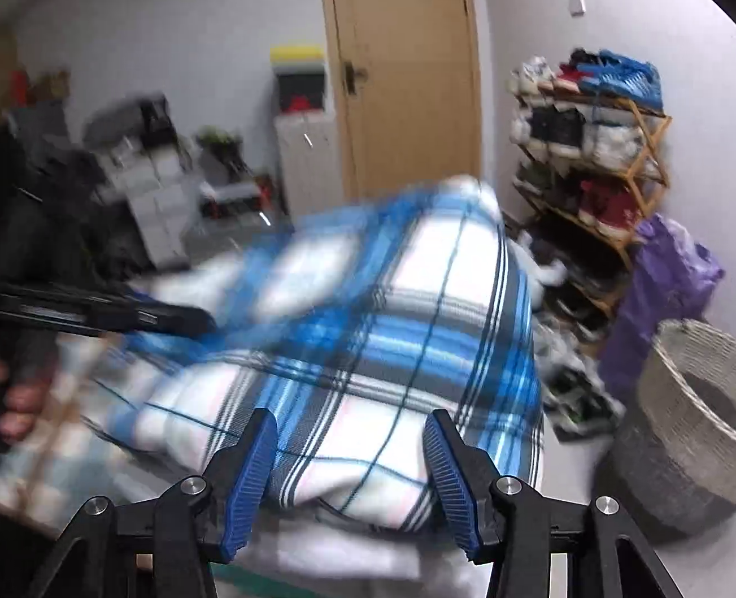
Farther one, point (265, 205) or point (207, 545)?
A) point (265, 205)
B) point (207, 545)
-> A
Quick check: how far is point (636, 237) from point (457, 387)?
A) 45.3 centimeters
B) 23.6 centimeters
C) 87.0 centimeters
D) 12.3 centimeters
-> C
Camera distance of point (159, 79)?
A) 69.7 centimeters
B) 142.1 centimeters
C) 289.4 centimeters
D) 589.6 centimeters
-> B
